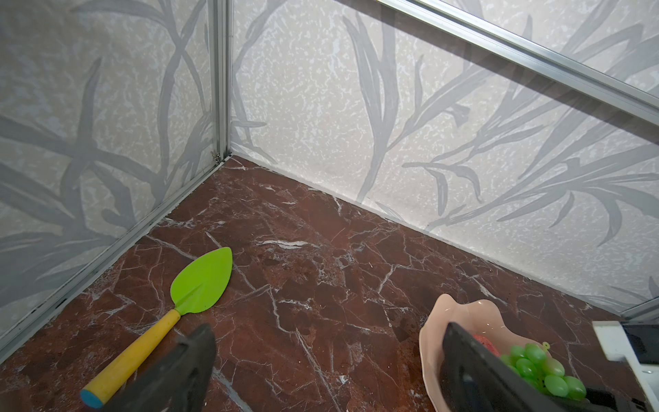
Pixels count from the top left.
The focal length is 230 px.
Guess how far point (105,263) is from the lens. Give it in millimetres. 381 millimetres.
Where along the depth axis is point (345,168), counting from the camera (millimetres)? Point (345,168) sits about 593 millimetres away.
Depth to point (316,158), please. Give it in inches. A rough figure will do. Looks like 23 inches.
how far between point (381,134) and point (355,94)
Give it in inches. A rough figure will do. Approximately 4 inches.
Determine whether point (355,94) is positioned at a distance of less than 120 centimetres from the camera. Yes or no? Yes.
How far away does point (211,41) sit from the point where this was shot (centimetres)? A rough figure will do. Somewhere near 46 centimetres.
